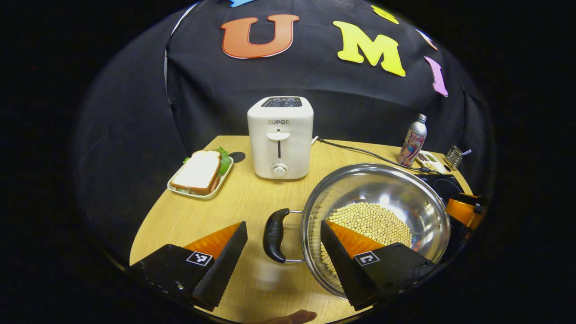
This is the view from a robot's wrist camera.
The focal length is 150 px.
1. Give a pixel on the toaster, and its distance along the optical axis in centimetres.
(280, 135), 23.0cm
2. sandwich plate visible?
Yep
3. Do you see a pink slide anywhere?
Nope
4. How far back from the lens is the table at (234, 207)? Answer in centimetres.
Depth: 23.9cm.
